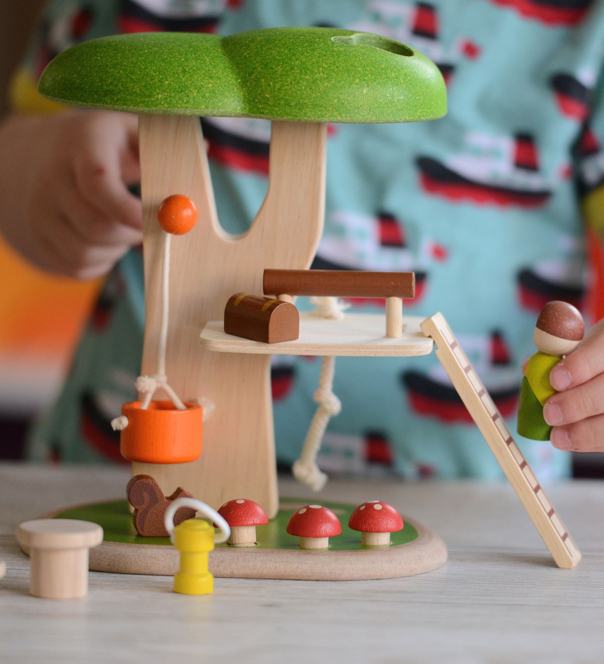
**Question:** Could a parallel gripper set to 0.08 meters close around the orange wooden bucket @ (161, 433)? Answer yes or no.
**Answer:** yes

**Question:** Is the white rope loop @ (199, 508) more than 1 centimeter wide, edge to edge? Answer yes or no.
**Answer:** yes

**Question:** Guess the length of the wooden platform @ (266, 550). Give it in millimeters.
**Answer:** Roughly 167 millimeters at its longest.

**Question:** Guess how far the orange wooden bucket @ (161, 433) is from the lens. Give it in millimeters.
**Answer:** 526 millimeters.

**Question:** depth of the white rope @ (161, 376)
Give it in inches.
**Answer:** I'd estimate 21.6 inches.

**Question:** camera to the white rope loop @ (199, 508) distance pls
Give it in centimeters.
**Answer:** 48.4 centimeters or so.

